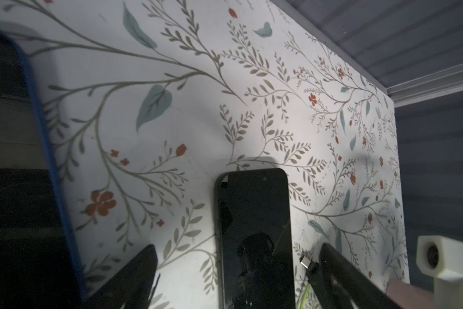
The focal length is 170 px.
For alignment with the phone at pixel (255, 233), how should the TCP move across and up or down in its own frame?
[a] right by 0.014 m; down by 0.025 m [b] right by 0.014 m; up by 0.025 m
[a] right by 0.014 m; down by 0.025 m
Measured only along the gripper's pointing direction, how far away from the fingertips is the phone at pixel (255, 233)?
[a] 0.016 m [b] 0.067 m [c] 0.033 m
[c] 0.033 m
